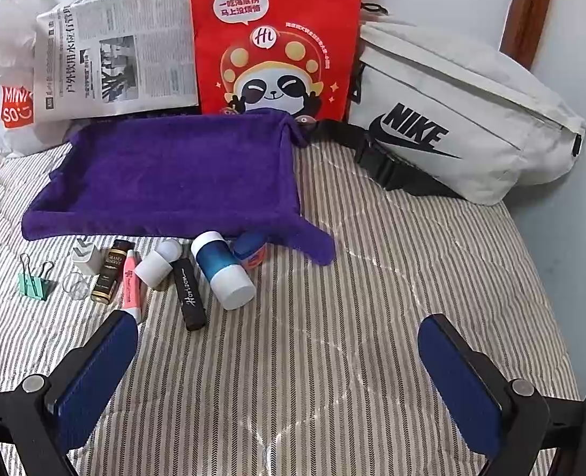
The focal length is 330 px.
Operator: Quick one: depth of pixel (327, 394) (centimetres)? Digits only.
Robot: 26.0
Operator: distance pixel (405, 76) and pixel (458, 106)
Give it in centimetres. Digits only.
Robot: 8.2
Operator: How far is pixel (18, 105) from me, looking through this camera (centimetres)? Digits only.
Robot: 35.2
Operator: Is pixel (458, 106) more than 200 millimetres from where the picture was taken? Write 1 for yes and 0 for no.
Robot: 1
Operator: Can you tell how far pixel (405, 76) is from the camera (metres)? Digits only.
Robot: 0.381
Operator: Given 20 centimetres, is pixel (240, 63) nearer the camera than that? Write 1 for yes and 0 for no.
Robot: 0
